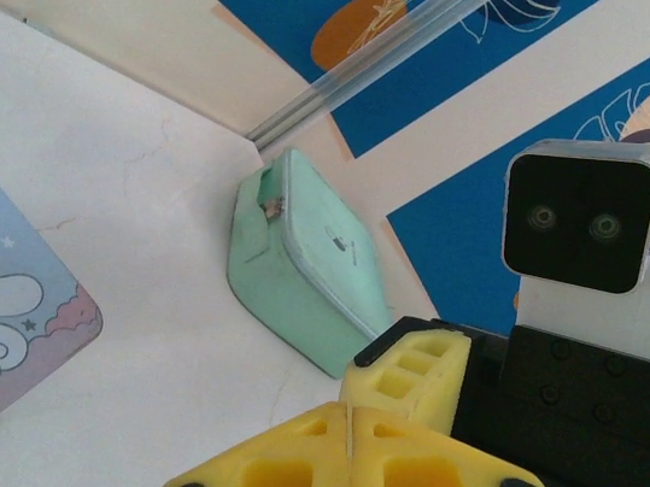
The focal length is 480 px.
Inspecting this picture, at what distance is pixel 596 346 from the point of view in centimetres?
14.2

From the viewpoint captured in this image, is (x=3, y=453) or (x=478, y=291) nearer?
(x=3, y=453)

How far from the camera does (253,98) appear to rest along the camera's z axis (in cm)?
75.6

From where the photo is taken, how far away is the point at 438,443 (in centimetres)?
7.3

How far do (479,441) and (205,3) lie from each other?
0.565m

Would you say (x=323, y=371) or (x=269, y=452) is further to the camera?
(x=323, y=371)

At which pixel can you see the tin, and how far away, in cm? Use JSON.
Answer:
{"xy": [311, 260], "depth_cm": 49.0}

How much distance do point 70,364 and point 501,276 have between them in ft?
1.881

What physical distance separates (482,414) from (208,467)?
0.385 feet

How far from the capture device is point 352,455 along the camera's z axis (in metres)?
0.070

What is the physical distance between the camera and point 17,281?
217 millimetres

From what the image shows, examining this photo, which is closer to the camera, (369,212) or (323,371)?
(323,371)

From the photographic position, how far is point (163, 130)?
0.563m

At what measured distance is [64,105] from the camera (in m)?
0.435

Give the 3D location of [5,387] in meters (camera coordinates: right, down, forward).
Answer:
(-0.125, 0.056, 0.188)

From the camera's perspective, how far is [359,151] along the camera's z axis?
79.5 cm

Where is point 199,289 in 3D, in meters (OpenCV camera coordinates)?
(-0.120, 0.045, 0.461)
